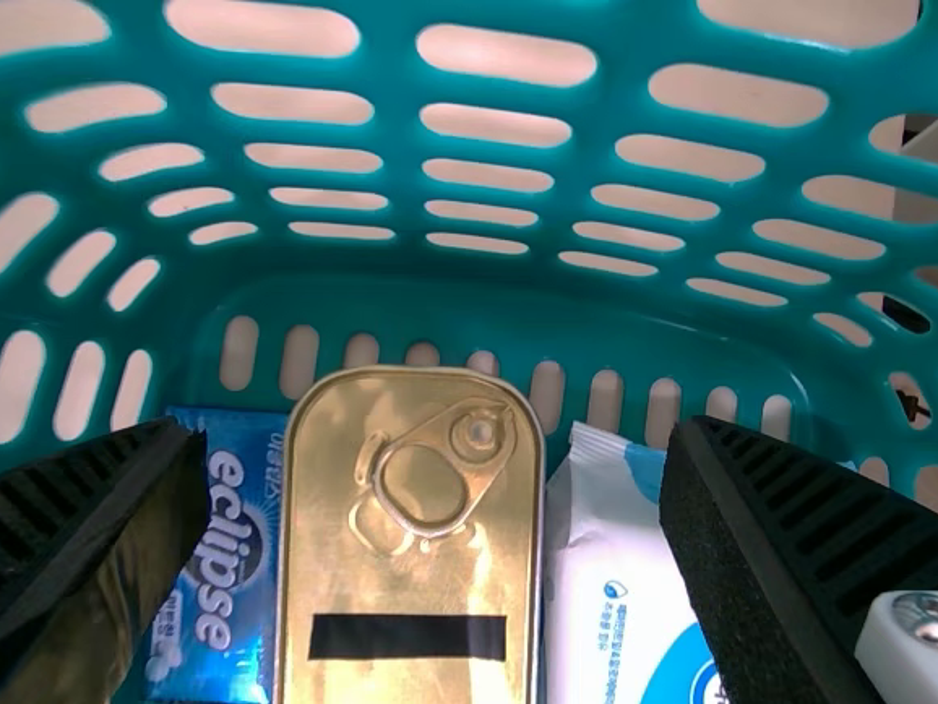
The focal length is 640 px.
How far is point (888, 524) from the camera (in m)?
0.082
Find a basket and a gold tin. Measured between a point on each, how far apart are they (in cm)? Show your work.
Basket: pixel (628, 206), depth ≈ 13.2 cm
Gold tin: pixel (416, 469), depth ≈ 14.0 cm
Difference in the image plane ≈ 7.2 cm
Depth difference = 14.0 - 13.2 = 0.8 cm
Straight-line distance = √(difference in the image plane² + depth difference²) = √(7.2² + 0.8²) = 7.2 cm
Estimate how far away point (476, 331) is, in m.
0.190
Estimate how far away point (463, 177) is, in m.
0.129
